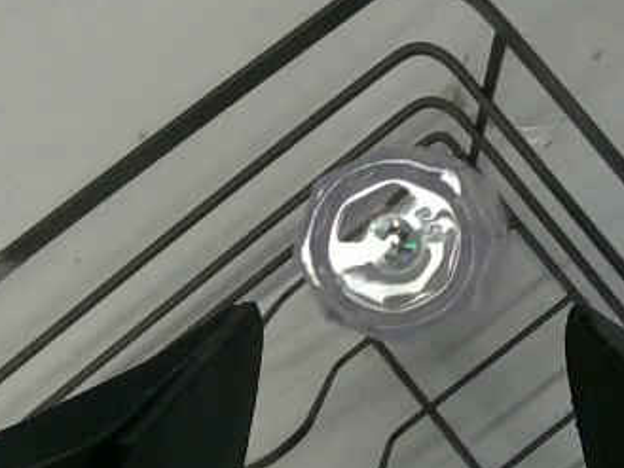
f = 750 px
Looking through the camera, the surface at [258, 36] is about 11 inches away.
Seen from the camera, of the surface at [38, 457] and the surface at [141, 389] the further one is the surface at [141, 389].
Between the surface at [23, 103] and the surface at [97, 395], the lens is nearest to the surface at [97, 395].
